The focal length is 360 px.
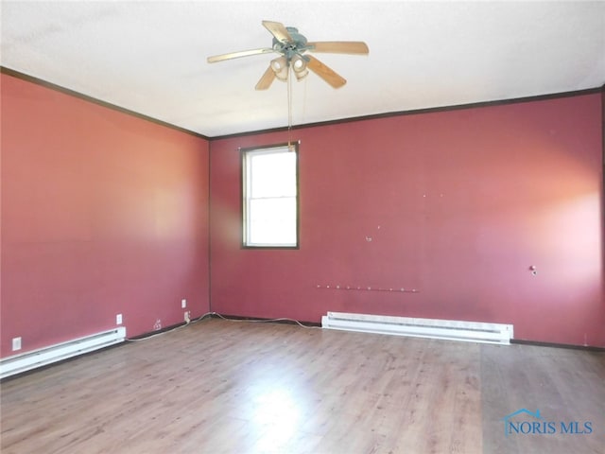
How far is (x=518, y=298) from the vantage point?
13.7 ft

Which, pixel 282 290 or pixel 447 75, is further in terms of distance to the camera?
pixel 282 290

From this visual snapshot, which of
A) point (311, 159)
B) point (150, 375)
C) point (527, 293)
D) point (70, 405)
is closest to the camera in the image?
point (70, 405)

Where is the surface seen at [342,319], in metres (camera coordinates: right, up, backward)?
(0.55, -1.25, -4.92)

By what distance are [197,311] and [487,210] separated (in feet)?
14.1

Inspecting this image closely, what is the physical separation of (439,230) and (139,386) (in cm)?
369

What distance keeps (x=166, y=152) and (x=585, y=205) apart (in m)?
5.19

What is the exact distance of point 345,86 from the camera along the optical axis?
12.6 ft

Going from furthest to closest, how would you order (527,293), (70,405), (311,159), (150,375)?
1. (311,159)
2. (527,293)
3. (150,375)
4. (70,405)

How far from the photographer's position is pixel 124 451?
7.20ft

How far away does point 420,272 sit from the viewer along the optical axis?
15.1 feet

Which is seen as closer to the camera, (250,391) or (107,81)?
(250,391)

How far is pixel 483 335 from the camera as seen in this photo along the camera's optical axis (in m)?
4.24

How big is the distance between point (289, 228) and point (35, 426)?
3.64 m

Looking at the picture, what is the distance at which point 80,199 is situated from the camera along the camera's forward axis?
12.8 feet

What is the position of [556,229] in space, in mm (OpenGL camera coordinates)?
(2863, -27, -4082)

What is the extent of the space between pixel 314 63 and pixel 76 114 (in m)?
2.82

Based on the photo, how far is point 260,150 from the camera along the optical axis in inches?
221

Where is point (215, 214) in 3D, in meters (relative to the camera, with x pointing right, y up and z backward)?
(-1.41, 0.21, -5.86)

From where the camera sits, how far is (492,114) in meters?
4.33

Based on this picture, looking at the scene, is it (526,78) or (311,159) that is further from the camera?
(311,159)

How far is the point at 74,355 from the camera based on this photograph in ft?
12.5

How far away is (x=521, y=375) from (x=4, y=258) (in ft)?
15.7
